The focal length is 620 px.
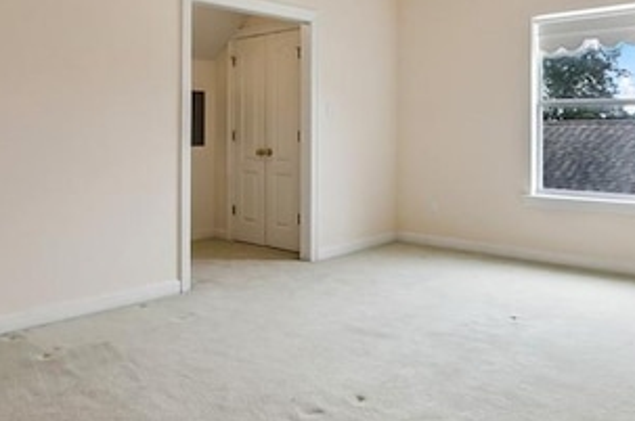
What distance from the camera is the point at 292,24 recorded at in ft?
18.8

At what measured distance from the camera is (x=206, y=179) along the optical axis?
6670mm

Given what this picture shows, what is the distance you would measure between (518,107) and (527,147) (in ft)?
1.16

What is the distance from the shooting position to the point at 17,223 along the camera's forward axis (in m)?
3.58

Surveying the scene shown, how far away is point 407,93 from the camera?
613cm

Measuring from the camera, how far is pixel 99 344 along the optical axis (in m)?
3.41

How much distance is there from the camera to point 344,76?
5.63 meters

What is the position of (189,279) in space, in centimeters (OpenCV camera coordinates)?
(-92, 48, 454)

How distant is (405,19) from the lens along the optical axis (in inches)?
239

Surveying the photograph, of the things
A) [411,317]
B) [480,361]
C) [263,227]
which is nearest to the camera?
[480,361]

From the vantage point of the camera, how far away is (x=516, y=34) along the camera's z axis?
209 inches

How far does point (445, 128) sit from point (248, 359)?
3451 millimetres

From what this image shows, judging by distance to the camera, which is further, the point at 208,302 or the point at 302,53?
the point at 302,53

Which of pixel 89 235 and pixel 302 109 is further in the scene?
pixel 302 109

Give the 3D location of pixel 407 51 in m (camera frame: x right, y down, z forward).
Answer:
(0.90, -1.61, 6.08)

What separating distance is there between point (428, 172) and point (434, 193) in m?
0.21

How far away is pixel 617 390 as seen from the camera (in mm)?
2836

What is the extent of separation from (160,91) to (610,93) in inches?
139

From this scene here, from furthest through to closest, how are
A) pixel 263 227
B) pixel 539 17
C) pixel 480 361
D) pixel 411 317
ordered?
pixel 263 227
pixel 539 17
pixel 411 317
pixel 480 361

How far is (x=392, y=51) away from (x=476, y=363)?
379 cm

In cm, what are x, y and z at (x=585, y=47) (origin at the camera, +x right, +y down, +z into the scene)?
(221, -136, 501)

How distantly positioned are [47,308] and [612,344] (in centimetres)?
318
